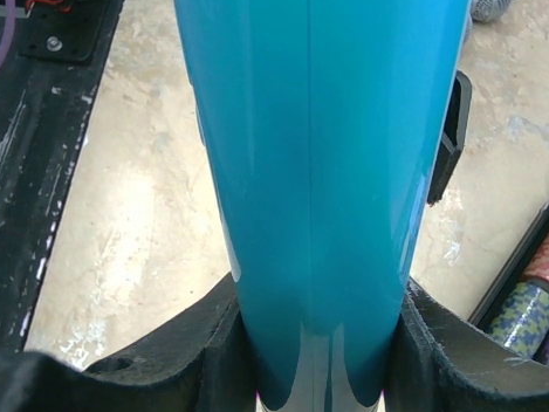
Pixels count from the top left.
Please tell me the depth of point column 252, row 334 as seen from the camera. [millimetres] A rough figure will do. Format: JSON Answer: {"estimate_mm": 105}
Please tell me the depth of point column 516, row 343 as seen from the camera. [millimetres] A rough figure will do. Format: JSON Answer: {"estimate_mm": 363}
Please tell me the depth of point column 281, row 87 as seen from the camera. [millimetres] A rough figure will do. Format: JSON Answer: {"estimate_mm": 62}
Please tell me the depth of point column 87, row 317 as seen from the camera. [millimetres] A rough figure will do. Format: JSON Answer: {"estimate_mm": 421}
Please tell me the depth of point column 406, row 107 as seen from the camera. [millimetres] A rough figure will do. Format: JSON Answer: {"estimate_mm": 65}
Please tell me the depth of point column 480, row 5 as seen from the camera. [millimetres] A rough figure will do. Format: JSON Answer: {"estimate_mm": 526}
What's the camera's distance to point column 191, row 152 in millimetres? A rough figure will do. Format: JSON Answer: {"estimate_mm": 484}
